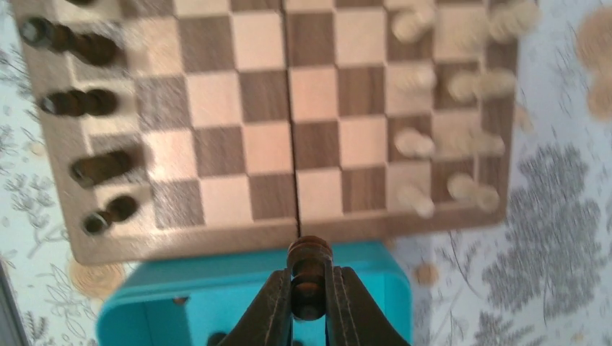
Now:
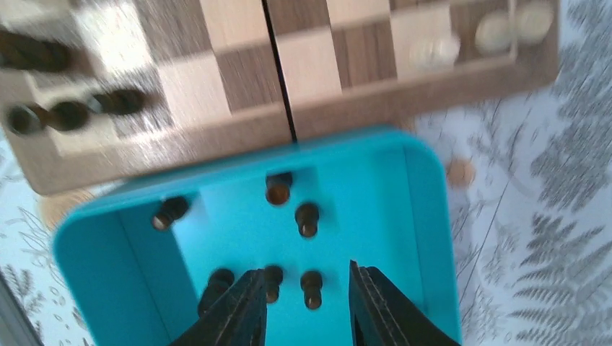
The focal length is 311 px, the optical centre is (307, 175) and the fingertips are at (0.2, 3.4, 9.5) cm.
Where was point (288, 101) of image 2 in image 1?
[299, 216]
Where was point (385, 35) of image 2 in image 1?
[381, 178]
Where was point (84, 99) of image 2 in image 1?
[136, 197]
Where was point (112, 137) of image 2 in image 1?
[152, 227]
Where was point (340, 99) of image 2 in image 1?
[340, 220]
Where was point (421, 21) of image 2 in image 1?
[409, 171]
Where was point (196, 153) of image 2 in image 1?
[219, 247]
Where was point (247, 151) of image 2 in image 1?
[260, 249]
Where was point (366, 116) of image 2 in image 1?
[359, 234]
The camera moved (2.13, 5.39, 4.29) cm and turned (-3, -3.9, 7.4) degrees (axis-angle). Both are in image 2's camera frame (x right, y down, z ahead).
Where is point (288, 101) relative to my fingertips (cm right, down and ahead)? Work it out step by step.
Match in image 1: (299, 216)
Lens distortion: small
Without the rotation = (299, 216) rotated by (3, 3.9, -7.4) degrees = (324, 199)
Parallax in y = 199 − 101 = 98 px
Pixels from centre = 199 − 175 = 24 px
Depth = (focal length × move down − pixels from centre × move ahead) / parallax = (311 × 5.39 − 24 × 4.29) / 98 = (1676.29 − 102.96) / 98 = 1573.33 / 98 = 16.1 cm
Right of the camera = (x − centre x) × depth / focal length = (288 − 307) × 16.1 / 311 = -1.0 cm
Down from the camera = (y − centre y) × depth / focal length = (101 − 175) × 16.1 / 311 = -3.8 cm
Offset = (right, down, depth) − fingertips = (-1.0, -3.8, 16.1) − (0.2, 3.4, 9.5) = (-1.2, -7.2, 6.6) cm
Between the fingers? no
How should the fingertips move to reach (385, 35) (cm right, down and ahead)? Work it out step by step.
Match in image 1: (381, 178)
Lens distortion: small
Without the rotation = (381, 178) rotated by (3, 3.9, -7.4) degrees = (403, 151)
Parallax in y = 151 − 35 = 116 px
Pixels from centre = 151 − 175 = -24 px
Depth = (focal length × move down − pixels from centre × move ahead) / parallax = (311 × 5.39 − (-24) × 4.29) / 116 = (1676.29 − (-102.96)) / 116 = 1779.25 / 116 = 15.3 cm
Right of the camera = (x − centre x) × depth / focal length = (385 − 307) × 15.3 / 311 = 3.8 cm
Down from the camera = (y − centre y) × depth / focal length = (35 − 175) × 15.3 / 311 = -6.9 cm
Offset = (right, down, depth) − fingertips = (3.8, -6.9, 15.3) − (0.2, 3.4, 9.5) = (3.6, -10.3, 5.8) cm
Between the fingers? no
